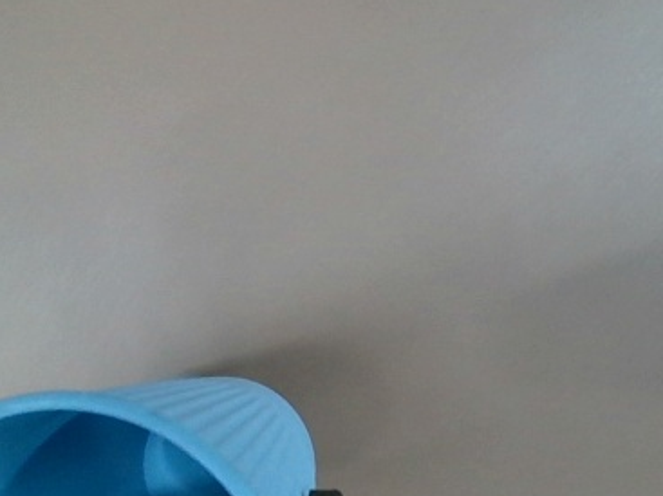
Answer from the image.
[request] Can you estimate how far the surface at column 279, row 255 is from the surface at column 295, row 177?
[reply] ~5.0cm.
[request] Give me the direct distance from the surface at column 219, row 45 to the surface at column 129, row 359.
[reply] ~21.3cm.
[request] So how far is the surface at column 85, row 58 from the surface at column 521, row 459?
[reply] ~37.9cm.
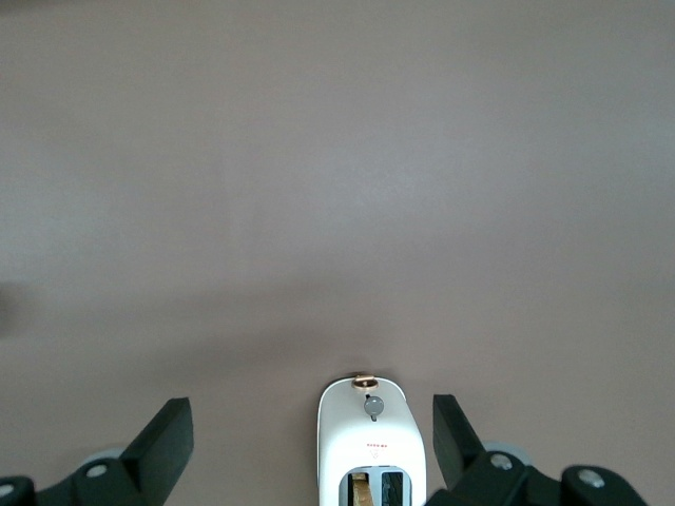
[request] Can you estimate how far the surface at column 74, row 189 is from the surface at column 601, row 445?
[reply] ~92.8cm.
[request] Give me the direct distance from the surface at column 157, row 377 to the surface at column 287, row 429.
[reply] ~21.9cm.
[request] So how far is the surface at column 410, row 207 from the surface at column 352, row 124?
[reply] ~15.2cm.
